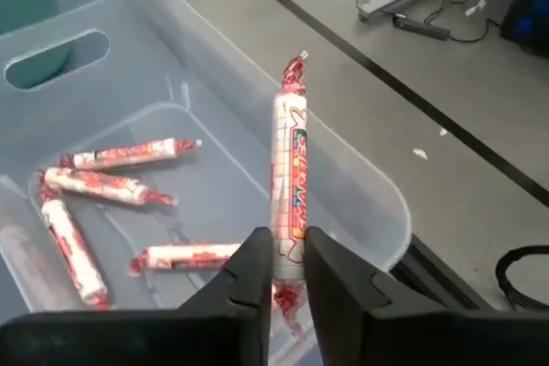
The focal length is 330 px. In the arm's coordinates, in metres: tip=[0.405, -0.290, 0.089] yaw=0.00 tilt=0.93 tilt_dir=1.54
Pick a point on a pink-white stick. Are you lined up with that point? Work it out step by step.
Pink-white stick: at (288, 173)
Spot straight below the gripper: (291, 240)
Error right in the picture ≈ -0.002 m
Error up in the picture ≈ 0.017 m
Picture right, in the arm's axes = (cos(yaw), sin(yaw)) = (cos(0.00), sin(0.00)) = (1.000, 0.000)
Picture up, in the arm's axes = (-sin(yaw), cos(yaw)) = (0.000, 1.000)
Move = error right * picture right + error up * picture up = -0.002 * (1.000, 0.000) + 0.017 * (0.000, 1.000) = (-0.002, 0.017) m
Target = tip + move = (0.405, -0.290) + (-0.002, 0.017) = (0.403, -0.273) m
Distance to move = sqrt((-0.002)^2 + 0.017^2) = 0.017 m
Lined up (within 0.02 m)? 0.017 < 0.02, so yes
